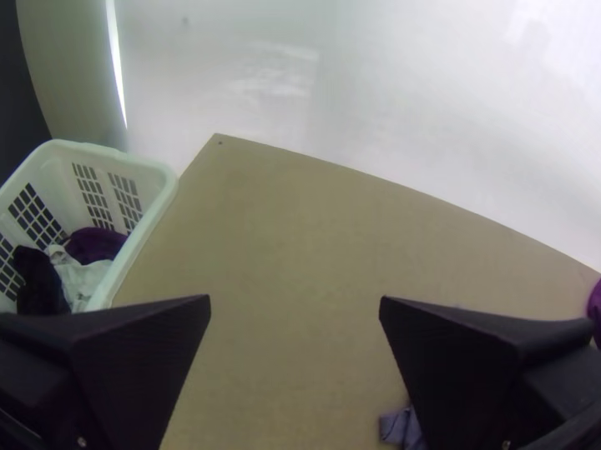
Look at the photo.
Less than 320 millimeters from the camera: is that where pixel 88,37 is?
no
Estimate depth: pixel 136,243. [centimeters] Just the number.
33.0
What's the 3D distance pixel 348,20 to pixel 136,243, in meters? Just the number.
0.479
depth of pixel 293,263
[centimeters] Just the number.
36.1
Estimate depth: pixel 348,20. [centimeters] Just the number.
39.5
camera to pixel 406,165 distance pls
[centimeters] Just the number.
58.3
